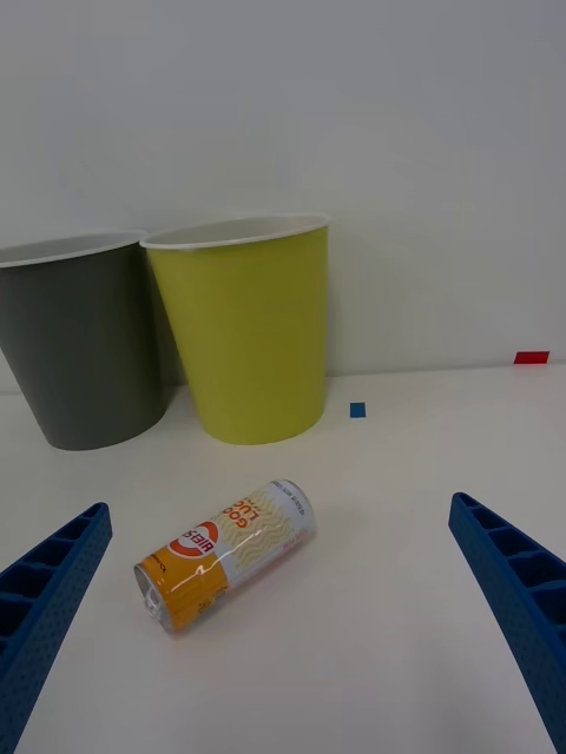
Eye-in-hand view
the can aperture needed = 5.2 cm
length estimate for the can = 13.8 cm
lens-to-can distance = 32.5 cm
